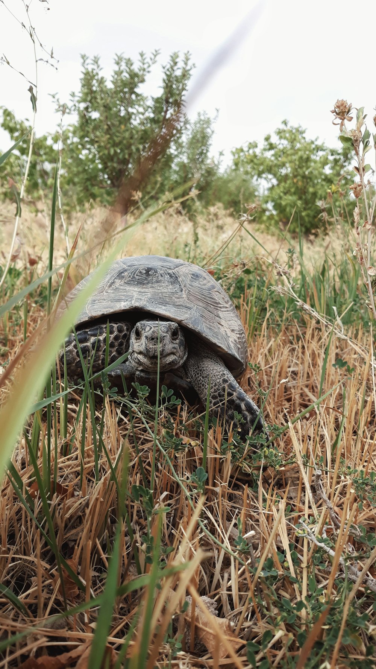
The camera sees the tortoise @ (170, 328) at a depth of 42.0 centimetres.
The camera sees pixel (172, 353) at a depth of 41.4 centimetres.
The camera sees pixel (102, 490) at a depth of 31.7 centimetres.
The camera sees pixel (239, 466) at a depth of 37.3 centimetres.
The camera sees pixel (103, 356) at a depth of 44.0 centimetres.
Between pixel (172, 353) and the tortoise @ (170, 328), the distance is 2.0 centimetres.
